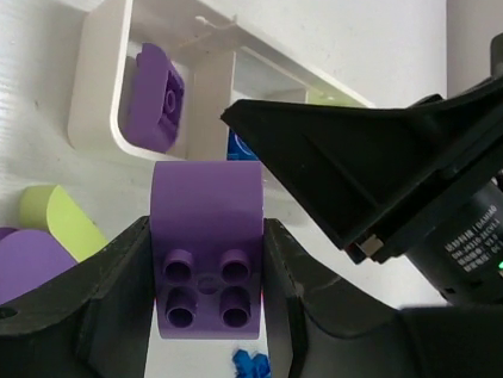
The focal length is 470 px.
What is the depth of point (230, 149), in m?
0.303
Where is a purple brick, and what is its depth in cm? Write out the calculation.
Pixel: (206, 205)
Edge pixels: (206, 162), (206, 338)
Size in the image = 338 - 162 = 176 px
True size ~ 5.4 cm
Distance = focal length * true size / size in the image = 470 * 5.4 / 176 = 14.4 cm
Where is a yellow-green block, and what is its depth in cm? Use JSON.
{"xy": [48, 209], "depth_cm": 21.9}
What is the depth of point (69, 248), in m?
0.225
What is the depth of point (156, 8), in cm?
26.5
